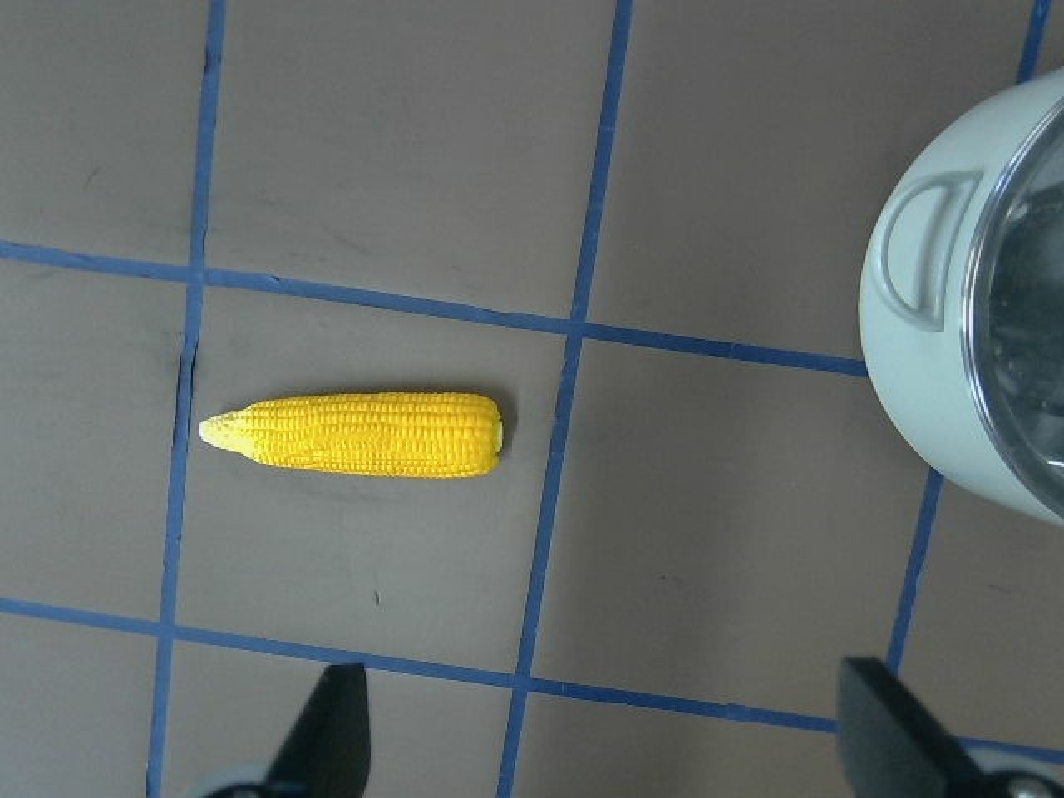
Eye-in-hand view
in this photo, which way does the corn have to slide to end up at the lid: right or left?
right
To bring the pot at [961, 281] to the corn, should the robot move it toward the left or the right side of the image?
left
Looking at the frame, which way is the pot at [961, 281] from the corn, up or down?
up
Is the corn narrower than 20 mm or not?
No.
